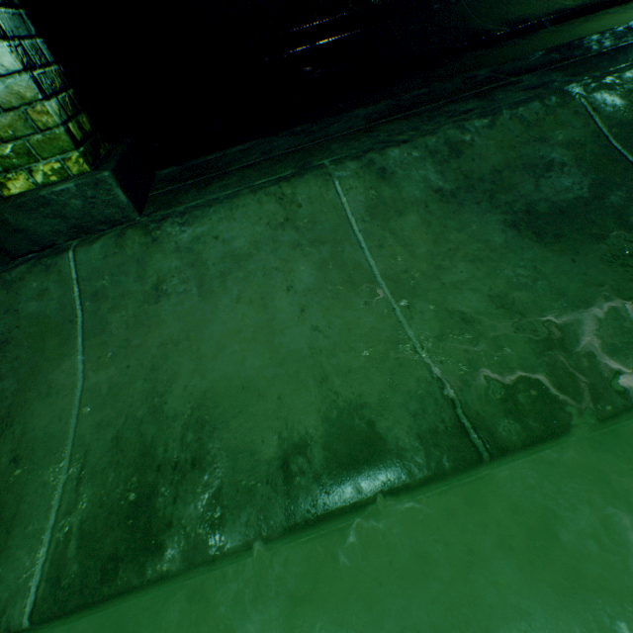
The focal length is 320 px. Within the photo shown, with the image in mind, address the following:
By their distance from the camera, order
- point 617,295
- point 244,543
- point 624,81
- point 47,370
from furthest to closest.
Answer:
point 624,81
point 47,370
point 617,295
point 244,543

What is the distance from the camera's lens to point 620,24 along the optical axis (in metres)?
3.98

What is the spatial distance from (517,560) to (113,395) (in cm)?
136

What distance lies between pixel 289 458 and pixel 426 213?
1140 mm

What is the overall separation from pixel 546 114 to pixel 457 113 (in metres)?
0.40

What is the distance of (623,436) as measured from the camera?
916mm

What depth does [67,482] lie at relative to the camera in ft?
3.35

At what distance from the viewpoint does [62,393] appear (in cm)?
123

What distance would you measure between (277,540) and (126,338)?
0.96 metres

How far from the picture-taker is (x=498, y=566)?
781mm

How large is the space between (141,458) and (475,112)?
6.90 feet

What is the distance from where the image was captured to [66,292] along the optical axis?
1.39m

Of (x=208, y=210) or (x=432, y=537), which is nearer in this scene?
(x=432, y=537)

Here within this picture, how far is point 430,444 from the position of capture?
89 centimetres

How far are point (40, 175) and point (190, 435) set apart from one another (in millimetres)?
1345

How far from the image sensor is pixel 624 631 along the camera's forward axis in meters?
0.67

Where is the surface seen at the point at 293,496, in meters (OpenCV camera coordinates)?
(-0.06, 0.49, 0.87)

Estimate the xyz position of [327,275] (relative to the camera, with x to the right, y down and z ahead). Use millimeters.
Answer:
(48, -171, 1322)

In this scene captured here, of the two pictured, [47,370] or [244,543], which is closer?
[244,543]

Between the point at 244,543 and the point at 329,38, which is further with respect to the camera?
the point at 329,38

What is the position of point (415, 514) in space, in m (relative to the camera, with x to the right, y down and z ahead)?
(0.28, 0.56, 0.89)

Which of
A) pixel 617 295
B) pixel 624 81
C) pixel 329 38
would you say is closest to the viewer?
pixel 617 295

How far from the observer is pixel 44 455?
3.58 ft
